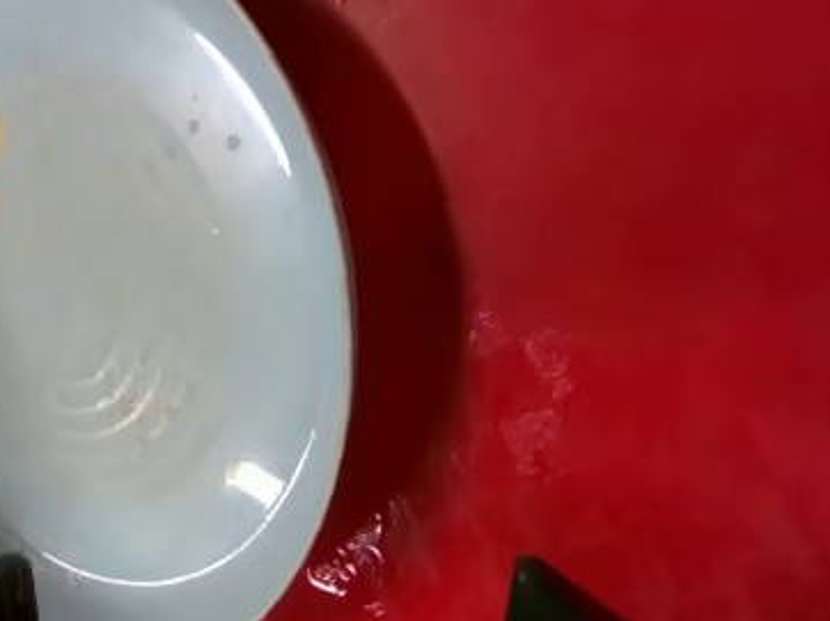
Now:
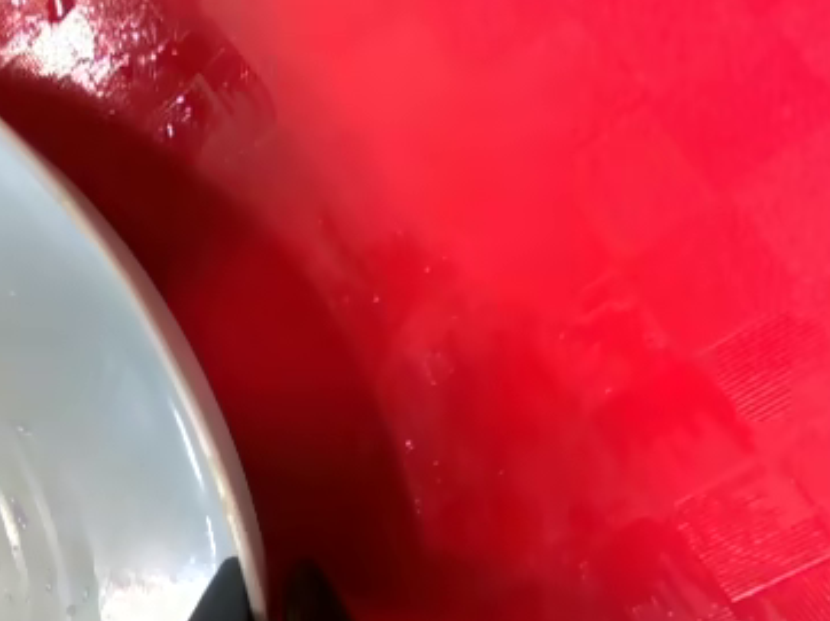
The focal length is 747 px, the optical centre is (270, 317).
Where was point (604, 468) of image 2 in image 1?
[557, 436]
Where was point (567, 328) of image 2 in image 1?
[546, 345]
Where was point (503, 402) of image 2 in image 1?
[500, 384]
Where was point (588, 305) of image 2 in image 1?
[561, 333]
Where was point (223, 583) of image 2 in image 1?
on the gripper
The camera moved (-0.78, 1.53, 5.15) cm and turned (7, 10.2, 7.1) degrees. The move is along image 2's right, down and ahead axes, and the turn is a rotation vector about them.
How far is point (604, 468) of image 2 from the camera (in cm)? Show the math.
In image 1: (557, 436)
Lens distortion: small
With the camera's turn undone = (557, 436) rotated by (-7, -10.2, -7.1) degrees = (435, 495)
Parallax in x = 435 - 604 = -169 px
Pixels from centre = 435 - 270 = 165 px
Depth = (focal length * move right - pixels from centre * move ahead) / parallax = (747 * (-0.78) - 165 * 5.15) / (-169) = (-582.66 - 849.75) / (-169) = -1432.41 / (-169) = 8.5 cm
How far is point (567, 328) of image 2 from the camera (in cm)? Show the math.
In image 1: (546, 345)
Lens distortion: small
With the camera's turn undone = (546, 345) rotated by (-7, -10.2, -7.1) degrees = (412, 409)
Parallax in x = 412 - 567 = -155 px
Pixels from centre = 412 - 270 = 142 px
Depth = (focal length * move right - pixels from centre * move ahead) / parallax = (747 * (-0.78) - 142 * 5.15) / (-155) = (-582.66 - 731.3) / (-155) = -1313.96 / (-155) = 8.5 cm
